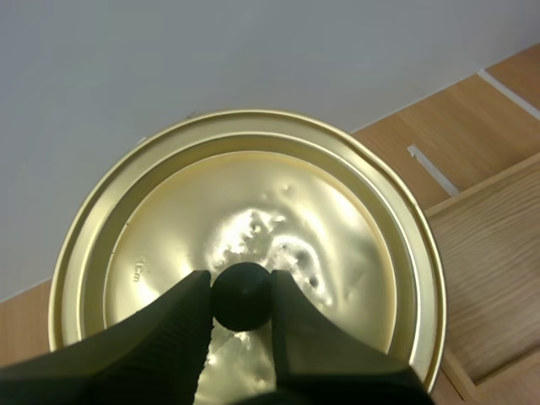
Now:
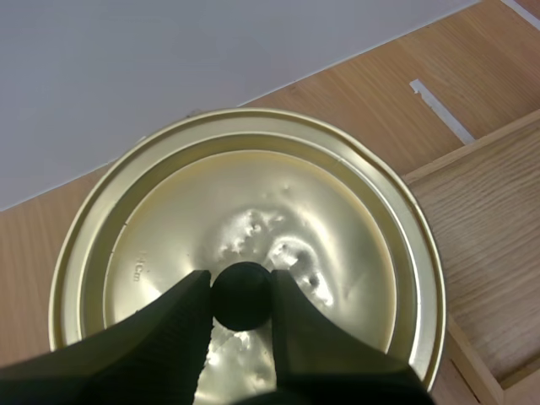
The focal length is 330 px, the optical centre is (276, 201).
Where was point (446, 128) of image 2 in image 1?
[437, 183]
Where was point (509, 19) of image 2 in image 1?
[487, 93]
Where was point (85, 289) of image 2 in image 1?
moved
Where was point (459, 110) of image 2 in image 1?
[447, 169]
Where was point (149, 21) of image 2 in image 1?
hidden
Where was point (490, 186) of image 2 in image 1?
[470, 229]
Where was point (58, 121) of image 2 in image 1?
hidden
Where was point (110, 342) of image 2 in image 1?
on the gripper
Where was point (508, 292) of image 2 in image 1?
[484, 313]
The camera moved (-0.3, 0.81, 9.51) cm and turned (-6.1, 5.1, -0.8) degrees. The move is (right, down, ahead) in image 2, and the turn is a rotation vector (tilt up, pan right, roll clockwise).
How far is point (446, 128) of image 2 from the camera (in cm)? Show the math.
Match in image 1: (437, 183)
Lens distortion: small
Without the rotation = (437, 183) rotated by (6.1, -5.1, 0.8) degrees = (404, 151)
Disparity in x = 404 - 446 = -42 px
Pixels from centre = 404 - 276 = 128 px
Depth = (focal length · move right - pixels from centre · move ahead) / disparity = (330 · (-0.3) - 128 · 9.51) / (-42) = (-99 - 1217.28) / (-42) = -1316.28 / (-42) = 31.3 cm
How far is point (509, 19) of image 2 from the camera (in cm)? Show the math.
Match in image 1: (487, 93)
Lens distortion: small
Without the rotation = (487, 93) rotated by (6.1, -5.1, 0.8) degrees = (457, 62)
Disparity in x = 457 - 509 = -52 px
Pixels from centre = 457 - 276 = 181 px
Depth = (focal length · move right - pixels from centre · move ahead) / disparity = (330 · (-0.3) - 181 · 9.51) / (-52) = (-99 - 1721.31) / (-52) = -1820.31 / (-52) = 35.0 cm
